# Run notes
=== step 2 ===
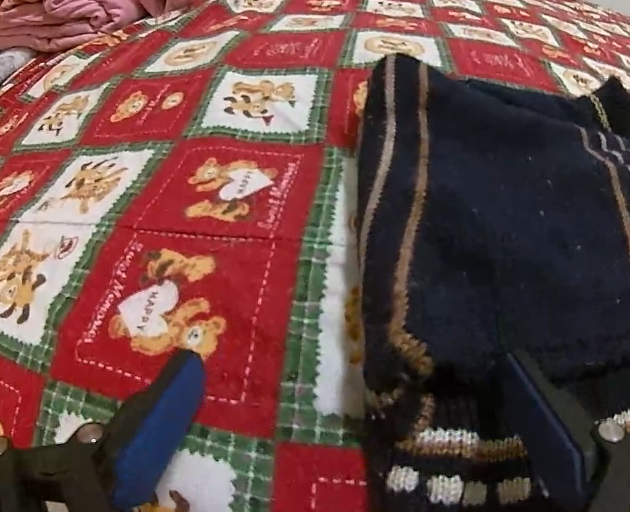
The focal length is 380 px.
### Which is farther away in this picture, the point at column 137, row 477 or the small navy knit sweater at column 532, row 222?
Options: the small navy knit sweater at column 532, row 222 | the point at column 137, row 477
the small navy knit sweater at column 532, row 222

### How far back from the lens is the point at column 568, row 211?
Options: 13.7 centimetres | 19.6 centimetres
13.7 centimetres

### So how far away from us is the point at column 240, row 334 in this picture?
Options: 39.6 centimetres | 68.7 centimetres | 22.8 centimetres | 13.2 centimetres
13.2 centimetres

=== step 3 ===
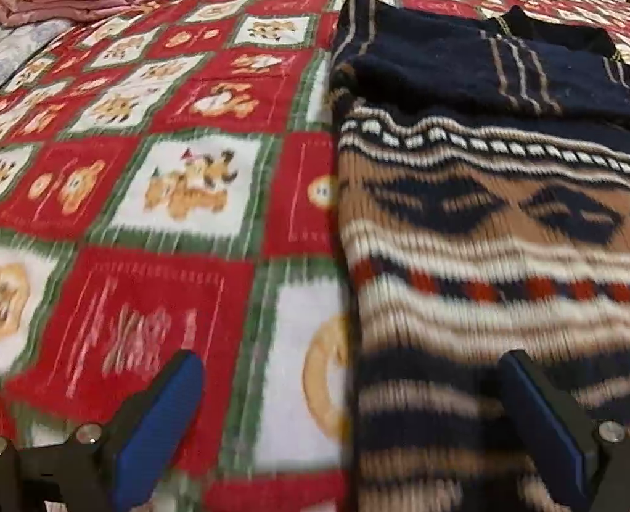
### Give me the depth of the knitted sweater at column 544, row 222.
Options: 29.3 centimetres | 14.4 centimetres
14.4 centimetres

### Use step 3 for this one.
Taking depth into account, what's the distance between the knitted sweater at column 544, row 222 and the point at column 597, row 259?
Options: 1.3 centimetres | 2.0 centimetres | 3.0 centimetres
3.0 centimetres

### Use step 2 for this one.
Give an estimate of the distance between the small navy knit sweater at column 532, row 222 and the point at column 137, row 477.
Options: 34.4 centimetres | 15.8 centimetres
15.8 centimetres

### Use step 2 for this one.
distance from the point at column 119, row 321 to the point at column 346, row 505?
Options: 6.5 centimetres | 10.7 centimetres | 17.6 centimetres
10.7 centimetres

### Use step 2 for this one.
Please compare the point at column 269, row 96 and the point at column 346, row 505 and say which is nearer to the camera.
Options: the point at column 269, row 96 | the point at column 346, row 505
the point at column 346, row 505

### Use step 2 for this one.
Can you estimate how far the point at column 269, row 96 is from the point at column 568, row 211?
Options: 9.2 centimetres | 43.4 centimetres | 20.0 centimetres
20.0 centimetres

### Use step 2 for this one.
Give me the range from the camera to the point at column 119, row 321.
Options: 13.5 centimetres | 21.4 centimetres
13.5 centimetres

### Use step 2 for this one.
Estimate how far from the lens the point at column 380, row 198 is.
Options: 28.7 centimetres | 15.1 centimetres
15.1 centimetres

